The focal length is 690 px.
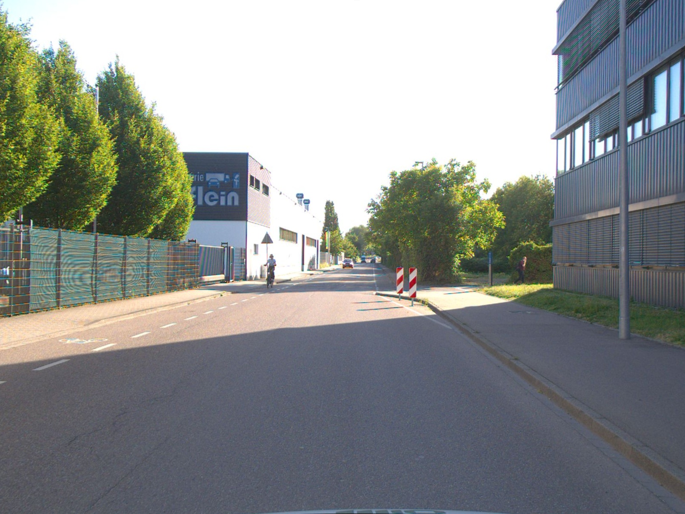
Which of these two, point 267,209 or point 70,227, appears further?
point 267,209

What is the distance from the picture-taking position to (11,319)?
16.2m

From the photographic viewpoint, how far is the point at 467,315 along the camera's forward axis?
62.7ft

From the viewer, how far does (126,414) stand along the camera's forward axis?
6.93m

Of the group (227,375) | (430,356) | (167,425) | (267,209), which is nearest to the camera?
(167,425)

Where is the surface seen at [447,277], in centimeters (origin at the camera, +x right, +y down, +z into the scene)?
(702, 132, 4613)

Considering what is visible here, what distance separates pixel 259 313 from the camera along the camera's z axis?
19.7 meters

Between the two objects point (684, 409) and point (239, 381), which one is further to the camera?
point (239, 381)

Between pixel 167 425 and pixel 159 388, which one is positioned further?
pixel 159 388

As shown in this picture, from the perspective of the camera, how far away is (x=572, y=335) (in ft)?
44.6

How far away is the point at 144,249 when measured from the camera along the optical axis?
1011 inches

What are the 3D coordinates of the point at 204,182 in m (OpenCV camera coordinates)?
(-9.29, -4.77, 46.85)

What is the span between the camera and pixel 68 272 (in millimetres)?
19517

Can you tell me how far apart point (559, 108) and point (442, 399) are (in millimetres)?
23517

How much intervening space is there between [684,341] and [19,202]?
48.0ft

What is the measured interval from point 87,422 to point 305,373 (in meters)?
3.48

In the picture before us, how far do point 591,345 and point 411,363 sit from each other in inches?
141

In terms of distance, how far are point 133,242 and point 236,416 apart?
61.5ft

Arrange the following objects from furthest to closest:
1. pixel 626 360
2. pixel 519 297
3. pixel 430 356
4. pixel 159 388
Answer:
pixel 519 297 → pixel 430 356 → pixel 626 360 → pixel 159 388

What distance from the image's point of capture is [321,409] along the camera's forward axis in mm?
7200

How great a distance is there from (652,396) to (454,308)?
14.2 m

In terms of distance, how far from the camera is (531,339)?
13010 millimetres

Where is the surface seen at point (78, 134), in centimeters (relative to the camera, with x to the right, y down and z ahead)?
(-791, -351, 2086)
